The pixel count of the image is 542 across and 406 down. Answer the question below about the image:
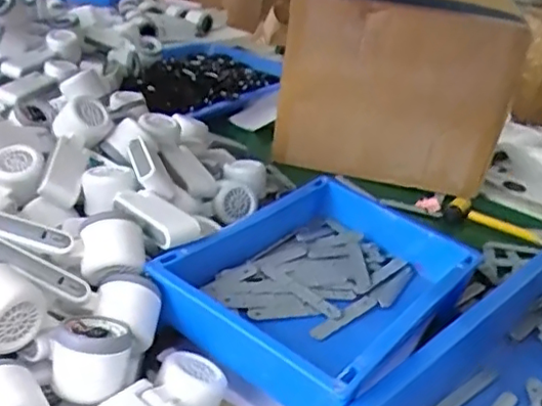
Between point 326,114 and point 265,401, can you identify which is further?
point 326,114

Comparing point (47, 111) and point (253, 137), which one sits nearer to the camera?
point (47, 111)

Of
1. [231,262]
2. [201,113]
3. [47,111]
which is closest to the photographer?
[231,262]

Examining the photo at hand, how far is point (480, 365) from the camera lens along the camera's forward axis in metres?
0.661

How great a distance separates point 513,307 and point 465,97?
37.8cm

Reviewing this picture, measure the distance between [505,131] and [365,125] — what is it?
1.344 ft

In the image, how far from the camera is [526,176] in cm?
115.1

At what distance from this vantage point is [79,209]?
2.337 feet

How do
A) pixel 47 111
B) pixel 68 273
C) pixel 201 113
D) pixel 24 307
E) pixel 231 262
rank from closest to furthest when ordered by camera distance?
pixel 24 307 → pixel 68 273 → pixel 231 262 → pixel 47 111 → pixel 201 113

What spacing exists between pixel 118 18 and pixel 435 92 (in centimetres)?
85.8

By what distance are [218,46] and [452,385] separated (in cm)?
109.6

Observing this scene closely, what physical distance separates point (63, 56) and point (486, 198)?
0.793 meters

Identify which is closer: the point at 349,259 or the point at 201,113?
the point at 349,259

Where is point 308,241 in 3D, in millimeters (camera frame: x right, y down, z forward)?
(44, 45, 735)

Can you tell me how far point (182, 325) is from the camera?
594 millimetres

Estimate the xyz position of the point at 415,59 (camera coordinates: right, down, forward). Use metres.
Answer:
(0.214, -0.213, 0.950)

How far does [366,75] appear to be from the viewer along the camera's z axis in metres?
0.971

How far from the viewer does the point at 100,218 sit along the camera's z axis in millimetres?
598

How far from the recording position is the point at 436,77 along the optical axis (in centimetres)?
95.5

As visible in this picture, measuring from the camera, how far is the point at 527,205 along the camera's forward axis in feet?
3.484

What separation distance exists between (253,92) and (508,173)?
500 millimetres

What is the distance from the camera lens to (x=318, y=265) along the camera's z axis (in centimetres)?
70.4

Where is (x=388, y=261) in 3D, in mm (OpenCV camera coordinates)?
(137, 68, 744)
